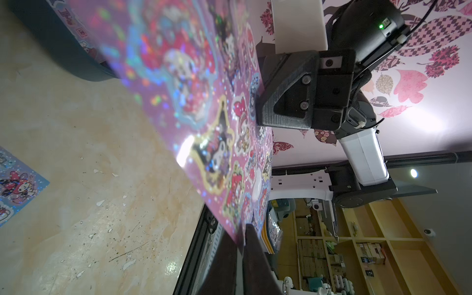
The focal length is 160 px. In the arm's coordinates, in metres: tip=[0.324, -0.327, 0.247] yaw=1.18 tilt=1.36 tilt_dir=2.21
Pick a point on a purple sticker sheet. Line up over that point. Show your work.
Purple sticker sheet: at (177, 48)
Spot straight below the gripper: (237, 234)
Error right in the image: about -0.081 m
Error up in the image: about 0.039 m
Image right, in the arm's axes = (cos(yaw), sin(yaw)) = (cos(1.18), sin(1.18)) = (0.381, 0.925)
Image up, in the arm's axes = (-sin(yaw), cos(yaw)) = (-0.925, 0.381)
Move = error right * image right + error up * image up = -0.081 * (0.381, 0.925) + 0.039 * (-0.925, 0.381) = (-0.067, -0.060) m
New position = tip + move = (0.324, -0.327) + (-0.067, -0.060) = (0.257, -0.387) m
Distance to move = sqrt((-0.067)^2 + (-0.060)^2) = 0.090 m
Lined up to begin with (within 0.02 m)? 0.090 >= 0.02, so no
